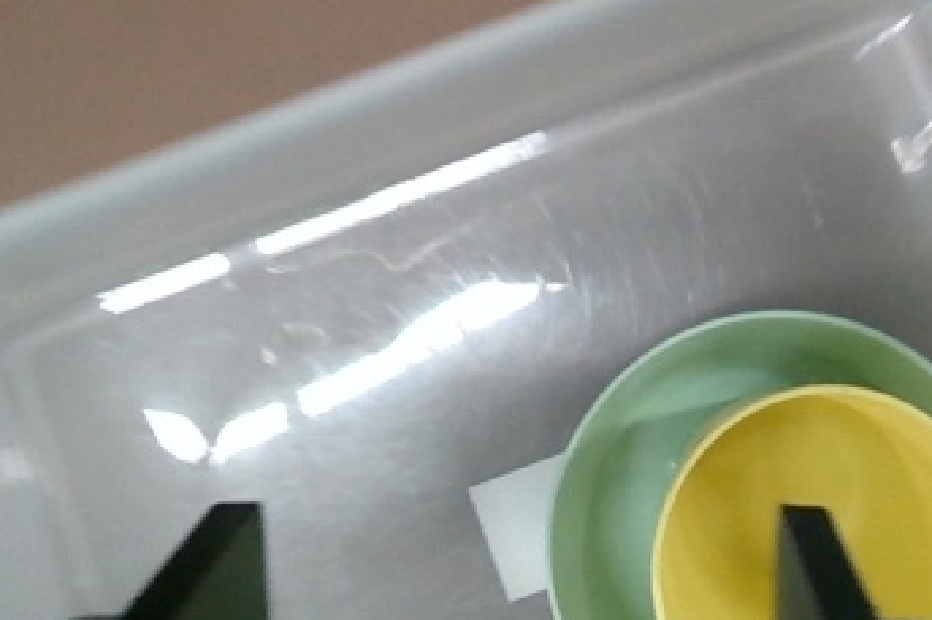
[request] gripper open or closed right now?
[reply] The gripper is open.
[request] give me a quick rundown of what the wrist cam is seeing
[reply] A shiny grey bin or tray with bright light reflections fills most of the view, with a brown surface outside it at the top left. At the lower right, a round yellow dish sits inside a larger green one, with the corner of a white piece poking out beside them. Two dark gripper fingertips show along the bottom edge.
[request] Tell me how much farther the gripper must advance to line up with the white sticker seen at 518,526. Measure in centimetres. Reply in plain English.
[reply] Only counting the approach direction, the white sticker seen at 518,526 is forward of the fingertip plane by 14.5 cm.
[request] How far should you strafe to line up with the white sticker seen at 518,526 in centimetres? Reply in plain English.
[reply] The horizontal offset in the image from the tool tip to the white sticker seen at 518,526 is 1.0 cm left.
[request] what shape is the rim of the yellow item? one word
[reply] Round
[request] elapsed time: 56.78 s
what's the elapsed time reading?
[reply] 56.78 s
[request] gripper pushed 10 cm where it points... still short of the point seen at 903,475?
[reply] Nope.
